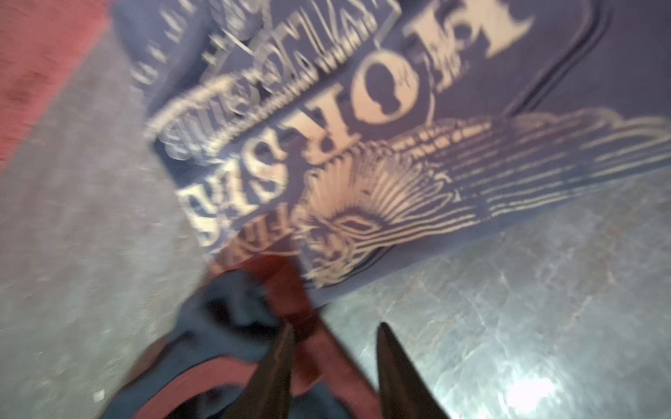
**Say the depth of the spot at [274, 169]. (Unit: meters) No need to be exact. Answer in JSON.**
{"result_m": 0.13}

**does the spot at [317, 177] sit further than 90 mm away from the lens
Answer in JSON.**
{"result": true}

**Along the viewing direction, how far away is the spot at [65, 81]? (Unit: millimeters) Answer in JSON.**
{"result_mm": 249}

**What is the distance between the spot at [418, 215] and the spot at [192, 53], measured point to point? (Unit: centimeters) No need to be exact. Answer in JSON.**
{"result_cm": 17}

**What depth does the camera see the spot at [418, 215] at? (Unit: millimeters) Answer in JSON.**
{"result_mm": 97}

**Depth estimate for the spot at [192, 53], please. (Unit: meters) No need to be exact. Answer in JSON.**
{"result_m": 0.15}

